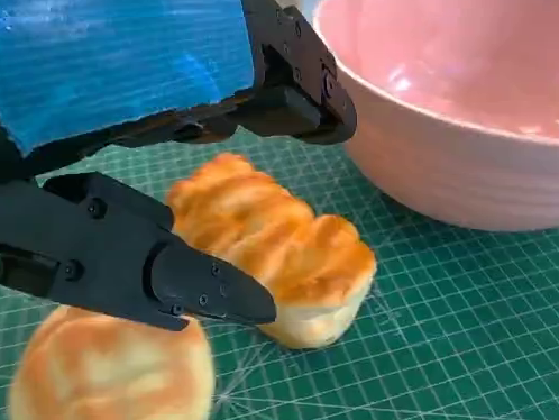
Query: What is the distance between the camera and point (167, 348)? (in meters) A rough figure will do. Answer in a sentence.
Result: Relative to the camera, point (167, 348) sits at a depth of 0.15 m.
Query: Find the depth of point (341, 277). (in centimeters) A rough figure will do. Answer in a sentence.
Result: The range from the camera to point (341, 277) is 17 cm.
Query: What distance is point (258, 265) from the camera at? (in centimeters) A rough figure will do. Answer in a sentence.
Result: From where the picture was taken, point (258, 265) is about 17 cm away.
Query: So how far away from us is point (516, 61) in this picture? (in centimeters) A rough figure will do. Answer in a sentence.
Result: From the lens, point (516, 61) is about 31 cm away.
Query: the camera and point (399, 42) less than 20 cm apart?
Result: no
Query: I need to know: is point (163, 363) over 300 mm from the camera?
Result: no
